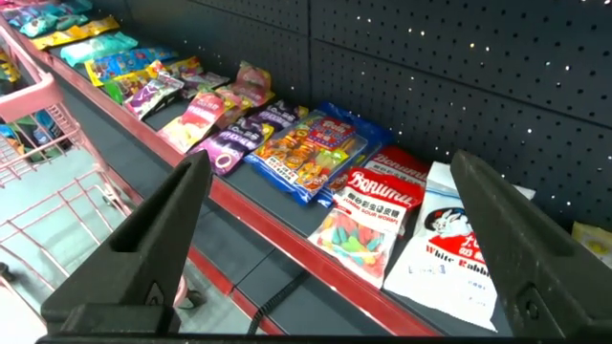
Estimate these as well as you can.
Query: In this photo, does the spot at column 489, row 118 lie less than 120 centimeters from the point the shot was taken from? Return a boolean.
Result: true
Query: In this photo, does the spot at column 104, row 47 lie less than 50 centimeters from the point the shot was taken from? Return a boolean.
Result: false
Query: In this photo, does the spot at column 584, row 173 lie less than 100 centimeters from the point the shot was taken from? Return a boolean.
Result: true
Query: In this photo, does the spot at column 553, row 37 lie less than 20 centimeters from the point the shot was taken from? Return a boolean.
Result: false
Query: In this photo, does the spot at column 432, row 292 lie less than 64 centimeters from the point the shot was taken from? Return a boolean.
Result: true
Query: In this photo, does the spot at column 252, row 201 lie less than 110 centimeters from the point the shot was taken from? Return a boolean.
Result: true
